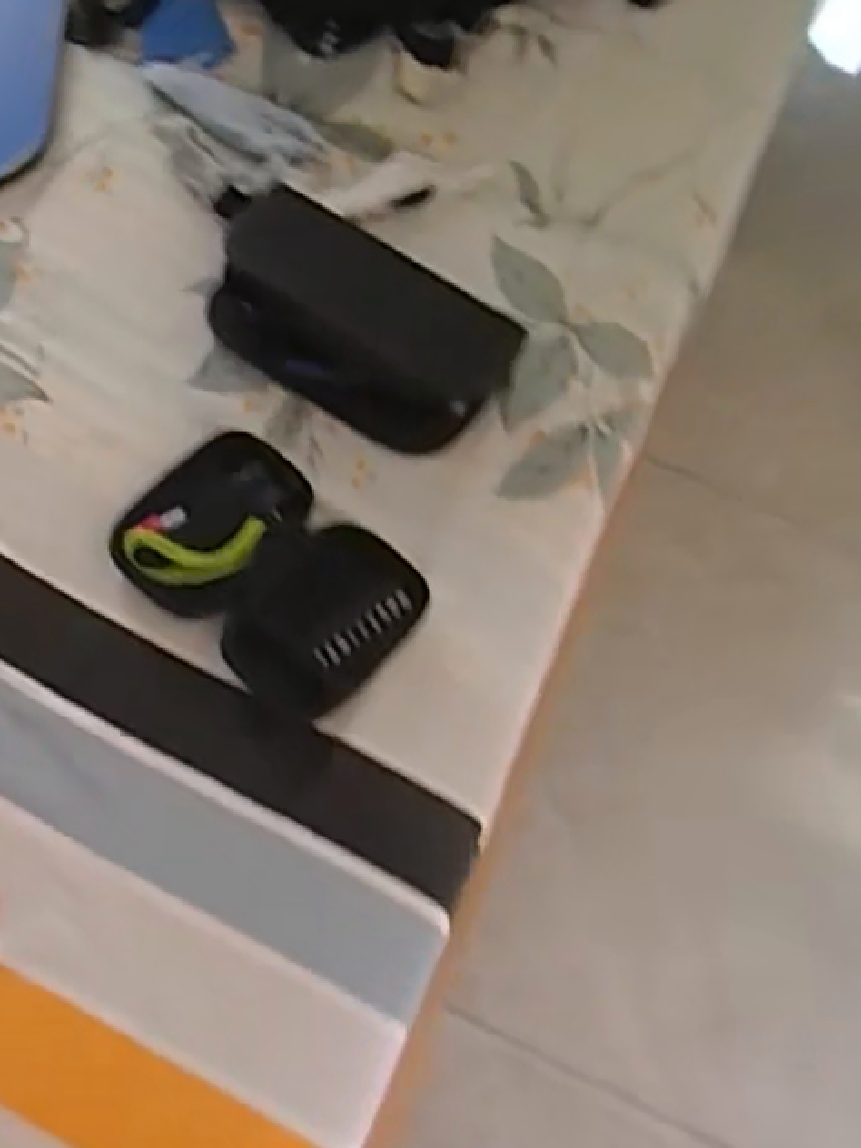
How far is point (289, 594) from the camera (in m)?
0.706
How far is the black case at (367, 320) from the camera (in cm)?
77.0
